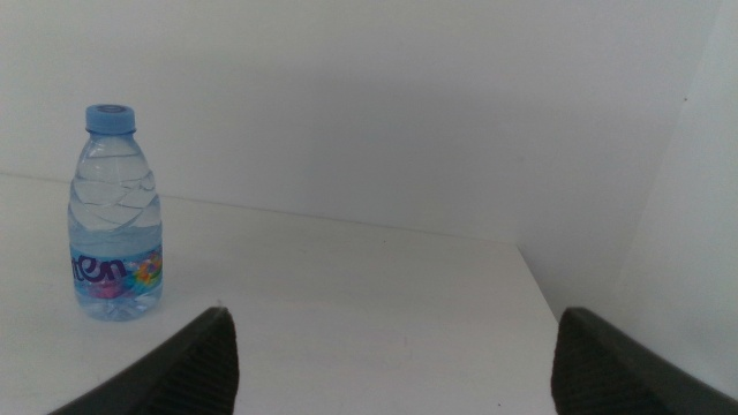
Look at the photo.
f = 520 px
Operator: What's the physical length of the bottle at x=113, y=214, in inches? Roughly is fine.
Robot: 6 in
